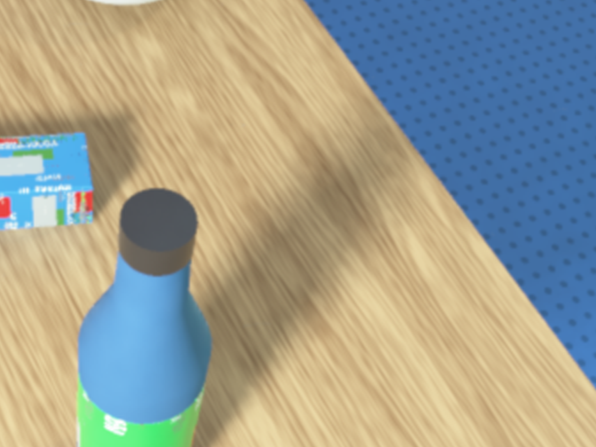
3D dist pixel (x=55, y=188) to pixel (x=293, y=162): 17.0 centimeters
viewer distance to the bottle located at (x=142, y=362): 46.2 centimeters
pixel (x=112, y=325)-pixel (x=293, y=162) closer to camera: Pixel (x=112, y=325)
measured depth of pixel (x=55, y=188): 65.7 centimeters
camera-to-pixel (x=121, y=437) distance: 50.6 centimeters
distant one of pixel (x=158, y=415), pixel (x=580, y=210): Pixel (x=580, y=210)
viewer distance to pixel (x=89, y=343): 47.5 centimeters
